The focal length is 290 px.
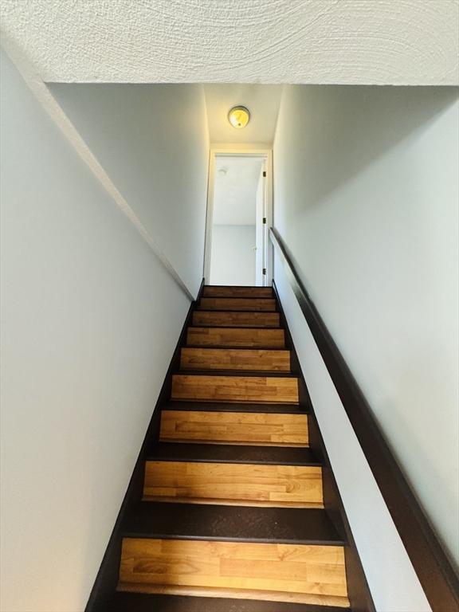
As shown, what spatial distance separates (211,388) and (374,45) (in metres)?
1.78

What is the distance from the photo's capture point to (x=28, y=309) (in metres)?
0.65

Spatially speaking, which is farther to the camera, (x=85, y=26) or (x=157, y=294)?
(x=157, y=294)

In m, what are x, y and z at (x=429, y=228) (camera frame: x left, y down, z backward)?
(-0.48, -0.19, -0.70)

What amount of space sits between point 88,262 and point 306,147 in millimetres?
1767

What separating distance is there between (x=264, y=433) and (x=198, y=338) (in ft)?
3.47

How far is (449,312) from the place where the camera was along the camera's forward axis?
63 cm

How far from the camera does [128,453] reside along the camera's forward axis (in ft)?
4.11

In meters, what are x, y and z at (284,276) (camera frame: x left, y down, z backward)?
(-0.52, -0.29, -2.79)

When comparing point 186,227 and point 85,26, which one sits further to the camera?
point 186,227

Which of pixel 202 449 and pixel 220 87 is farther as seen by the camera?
pixel 220 87

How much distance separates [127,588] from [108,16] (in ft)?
5.47

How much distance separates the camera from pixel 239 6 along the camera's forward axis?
18.0 inches

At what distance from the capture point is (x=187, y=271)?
103 inches

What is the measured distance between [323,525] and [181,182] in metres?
2.28

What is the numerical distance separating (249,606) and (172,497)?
0.51 metres

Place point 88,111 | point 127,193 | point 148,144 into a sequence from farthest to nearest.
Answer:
point 148,144 → point 127,193 → point 88,111

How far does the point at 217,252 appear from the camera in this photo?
258 inches

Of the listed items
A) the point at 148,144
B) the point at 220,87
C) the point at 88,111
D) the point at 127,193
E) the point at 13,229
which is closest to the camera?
the point at 13,229

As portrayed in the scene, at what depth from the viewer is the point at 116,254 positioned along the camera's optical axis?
1.10 meters

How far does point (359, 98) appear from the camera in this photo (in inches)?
43.0

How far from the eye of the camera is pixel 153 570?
3.73 feet

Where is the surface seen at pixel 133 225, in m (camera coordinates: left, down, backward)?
(0.41, -0.35, -1.26)
